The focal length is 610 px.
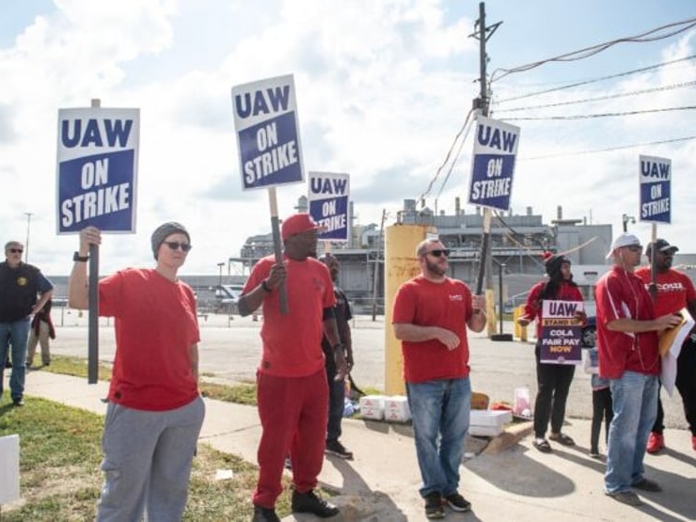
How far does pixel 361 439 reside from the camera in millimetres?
6124

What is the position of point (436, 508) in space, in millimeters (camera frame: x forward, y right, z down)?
(4165, 605, 1683)

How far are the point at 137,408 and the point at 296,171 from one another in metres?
2.06

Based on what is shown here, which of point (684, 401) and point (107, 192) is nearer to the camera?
point (107, 192)

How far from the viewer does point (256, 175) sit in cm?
443

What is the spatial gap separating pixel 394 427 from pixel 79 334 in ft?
67.8

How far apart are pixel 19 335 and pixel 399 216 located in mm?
5995

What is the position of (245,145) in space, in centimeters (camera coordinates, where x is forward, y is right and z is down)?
(443, -74, -84)

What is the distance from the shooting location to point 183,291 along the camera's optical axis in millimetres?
3508

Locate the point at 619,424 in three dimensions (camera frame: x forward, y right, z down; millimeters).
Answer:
(4557, 2023, 1220)

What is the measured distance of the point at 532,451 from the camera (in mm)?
5875

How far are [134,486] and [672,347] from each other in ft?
13.0

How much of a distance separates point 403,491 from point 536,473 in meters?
1.31

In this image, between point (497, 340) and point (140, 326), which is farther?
point (497, 340)

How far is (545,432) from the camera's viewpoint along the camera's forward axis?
607cm

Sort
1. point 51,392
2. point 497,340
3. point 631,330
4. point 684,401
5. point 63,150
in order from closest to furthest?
point 63,150 < point 631,330 < point 684,401 < point 51,392 < point 497,340

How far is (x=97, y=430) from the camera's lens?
244 inches

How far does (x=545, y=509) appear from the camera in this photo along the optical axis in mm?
4384

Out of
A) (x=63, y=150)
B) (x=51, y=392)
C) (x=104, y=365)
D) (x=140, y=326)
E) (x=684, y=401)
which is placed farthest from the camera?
(x=104, y=365)

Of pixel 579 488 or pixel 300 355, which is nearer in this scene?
pixel 300 355

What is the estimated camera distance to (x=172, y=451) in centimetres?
324

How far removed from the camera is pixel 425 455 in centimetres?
431

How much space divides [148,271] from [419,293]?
1924 mm
